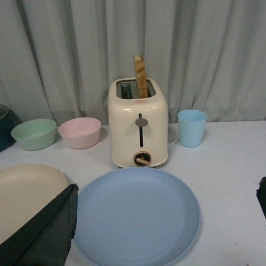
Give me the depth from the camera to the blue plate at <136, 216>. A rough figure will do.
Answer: 16 inches or so.
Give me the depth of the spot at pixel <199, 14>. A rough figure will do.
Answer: 20 inches or so.
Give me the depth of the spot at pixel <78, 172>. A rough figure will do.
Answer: 21 inches or so.
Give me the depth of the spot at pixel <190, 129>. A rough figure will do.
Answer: 22 inches or so.
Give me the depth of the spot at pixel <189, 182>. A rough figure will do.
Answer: 19 inches or so.
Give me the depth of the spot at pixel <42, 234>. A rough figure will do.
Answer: 3 inches or so.
